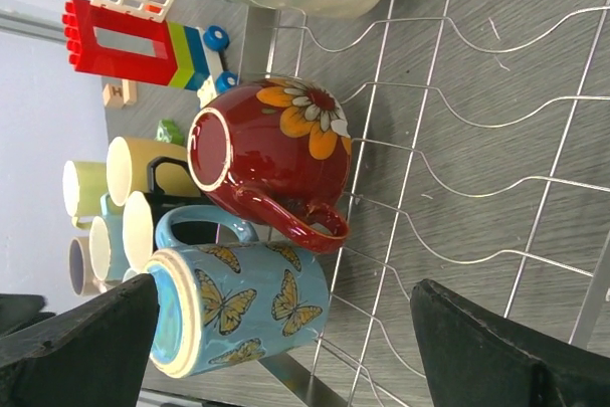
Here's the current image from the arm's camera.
<question>How far to the left or right of where the gripper is pointing is the cup at pixel (133, 152)?</question>
<answer>The arm's lateral step to align the jaws with the cup at pixel (133, 152) is 17.3 cm left.</answer>
<question>What advance is still needed to bring the fingertips level with the cup at pixel (133, 152)?</question>
<answer>Counting only the direction the gripper points, the cup at pixel (133, 152) is ahead of the jaw tips by 29.9 cm.</answer>
<question>In the photo, does the red mug at pixel (269, 140) appear to the left of the hand?</question>
<answer>Yes.</answer>
<question>Relative to the gripper, how far over to the left or right is the blue mug at pixel (242, 290)?</question>
<answer>For the fingers to line up with the blue mug at pixel (242, 290), the hand should shift 2.8 cm left.</answer>
<question>How much further along its pointing direction must the tool tip go to reach the level of the red mug at pixel (269, 140)?</question>
<answer>The axial distance from the jaws to the red mug at pixel (269, 140) is 13.9 cm.</answer>
<question>Looking down the gripper's axis, how far ahead of the tips is the blue mug at pixel (242, 290)?</question>
<answer>Looking down the gripper's axis, the fingertips are behind the blue mug at pixel (242, 290) by 6.7 cm.</answer>
